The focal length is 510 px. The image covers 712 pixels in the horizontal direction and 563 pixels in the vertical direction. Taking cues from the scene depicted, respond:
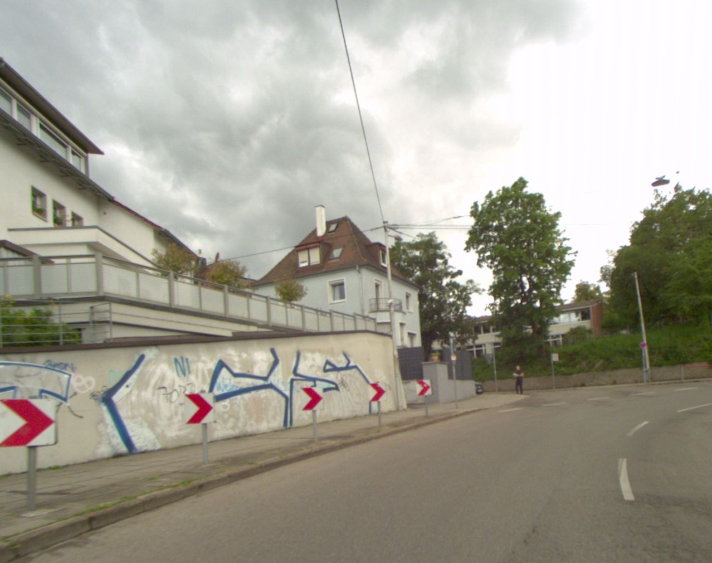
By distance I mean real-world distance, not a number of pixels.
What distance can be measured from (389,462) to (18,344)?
727 centimetres

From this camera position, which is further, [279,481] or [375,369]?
[375,369]

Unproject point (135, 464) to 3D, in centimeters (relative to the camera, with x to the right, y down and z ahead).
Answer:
(-437, 368, 1033)

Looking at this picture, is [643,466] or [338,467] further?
[338,467]

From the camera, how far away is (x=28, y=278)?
12.4 meters

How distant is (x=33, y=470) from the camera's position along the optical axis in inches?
363

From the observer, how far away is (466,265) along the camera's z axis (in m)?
58.4

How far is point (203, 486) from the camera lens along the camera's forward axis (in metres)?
7.12

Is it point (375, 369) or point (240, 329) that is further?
point (375, 369)

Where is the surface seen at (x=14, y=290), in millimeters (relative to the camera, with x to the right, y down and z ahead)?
(-7336, 329, 12356)

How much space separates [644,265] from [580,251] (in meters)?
7.12

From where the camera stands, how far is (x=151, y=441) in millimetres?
11325

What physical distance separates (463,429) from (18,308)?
10.3 meters

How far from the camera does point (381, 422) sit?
53.3ft

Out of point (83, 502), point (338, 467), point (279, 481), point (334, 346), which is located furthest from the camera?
point (334, 346)

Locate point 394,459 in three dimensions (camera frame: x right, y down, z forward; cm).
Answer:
(78, 346, 953)

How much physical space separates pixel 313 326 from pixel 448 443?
402 inches

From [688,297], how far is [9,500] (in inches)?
1598

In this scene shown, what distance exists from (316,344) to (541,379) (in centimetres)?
3157

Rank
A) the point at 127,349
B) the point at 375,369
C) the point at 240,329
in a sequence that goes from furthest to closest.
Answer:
the point at 375,369, the point at 240,329, the point at 127,349

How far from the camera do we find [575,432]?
10.5m

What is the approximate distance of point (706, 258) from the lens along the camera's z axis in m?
38.3

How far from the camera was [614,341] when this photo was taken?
129 ft
